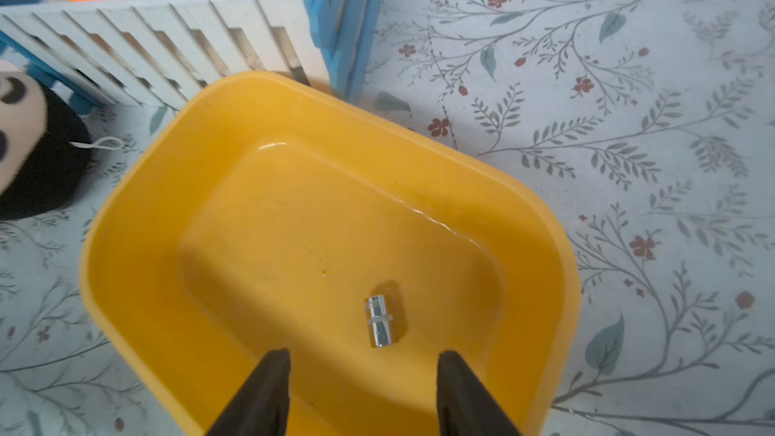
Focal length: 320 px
| gripper tip distance to the crib | 281 mm |
| the yellow box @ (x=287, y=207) sideways distance from gripper | 56 mm left |
| gripper approach distance the yellow box | 145 mm |
